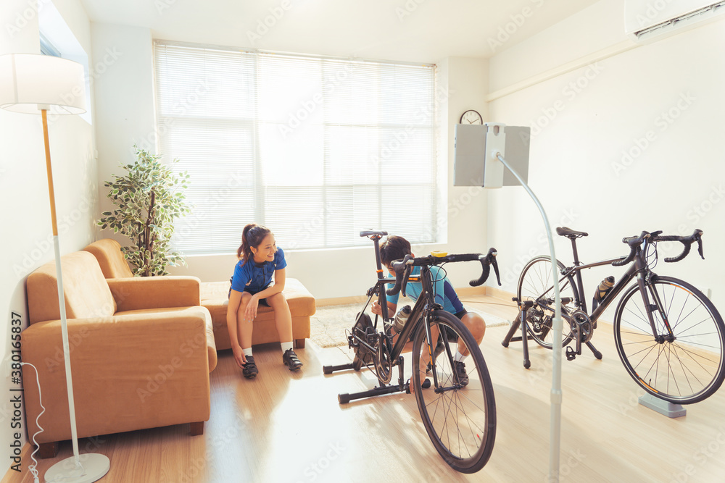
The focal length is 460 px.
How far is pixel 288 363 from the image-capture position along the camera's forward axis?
309cm

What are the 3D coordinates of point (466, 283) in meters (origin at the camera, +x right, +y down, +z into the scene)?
(1.28, 0.52, 5.60)

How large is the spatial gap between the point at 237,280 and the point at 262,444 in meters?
1.23

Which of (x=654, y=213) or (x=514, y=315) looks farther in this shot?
(x=514, y=315)

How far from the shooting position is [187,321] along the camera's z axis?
2.09m

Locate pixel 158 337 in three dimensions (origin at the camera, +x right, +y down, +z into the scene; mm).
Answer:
(-920, 431, 2053)

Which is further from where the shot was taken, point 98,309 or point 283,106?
point 283,106

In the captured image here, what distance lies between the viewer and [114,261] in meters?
3.31

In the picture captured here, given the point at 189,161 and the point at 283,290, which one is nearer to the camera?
the point at 283,290

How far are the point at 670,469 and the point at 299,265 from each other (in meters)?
3.67

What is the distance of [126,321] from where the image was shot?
6.65 feet

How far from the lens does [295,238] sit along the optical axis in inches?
198

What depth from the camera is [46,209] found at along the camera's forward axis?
2.38m

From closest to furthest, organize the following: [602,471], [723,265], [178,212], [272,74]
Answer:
[602,471] < [723,265] < [178,212] < [272,74]

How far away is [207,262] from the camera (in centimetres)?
452

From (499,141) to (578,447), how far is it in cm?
142

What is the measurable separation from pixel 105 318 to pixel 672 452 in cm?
258

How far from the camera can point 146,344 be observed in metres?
2.04

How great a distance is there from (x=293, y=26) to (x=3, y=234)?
126 inches

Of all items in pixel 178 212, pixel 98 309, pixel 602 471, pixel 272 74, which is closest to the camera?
pixel 602 471

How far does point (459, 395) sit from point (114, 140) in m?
3.67

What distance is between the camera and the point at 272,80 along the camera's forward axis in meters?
4.88

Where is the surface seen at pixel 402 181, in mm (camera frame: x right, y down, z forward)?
(471, -717, 5422)
